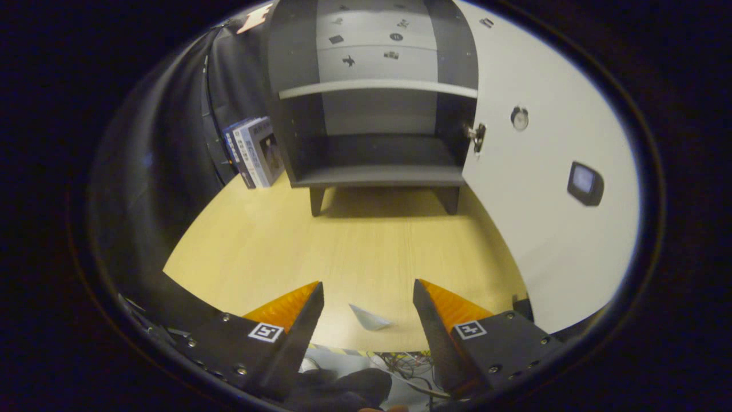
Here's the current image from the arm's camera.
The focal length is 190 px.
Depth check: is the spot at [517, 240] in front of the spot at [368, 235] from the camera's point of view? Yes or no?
yes
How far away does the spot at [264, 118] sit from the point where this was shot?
458 millimeters
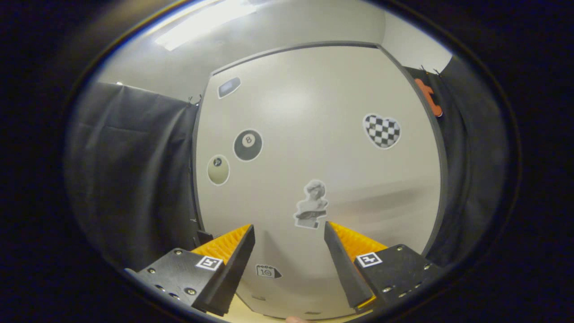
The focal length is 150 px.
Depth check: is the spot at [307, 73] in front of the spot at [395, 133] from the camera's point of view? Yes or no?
no
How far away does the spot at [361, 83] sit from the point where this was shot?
145 millimeters
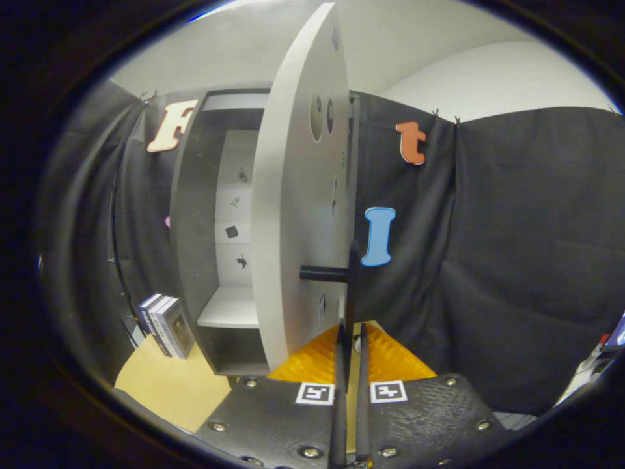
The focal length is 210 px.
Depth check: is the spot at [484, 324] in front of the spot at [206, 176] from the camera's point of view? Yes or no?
no
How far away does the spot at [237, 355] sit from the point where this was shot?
528 millimeters
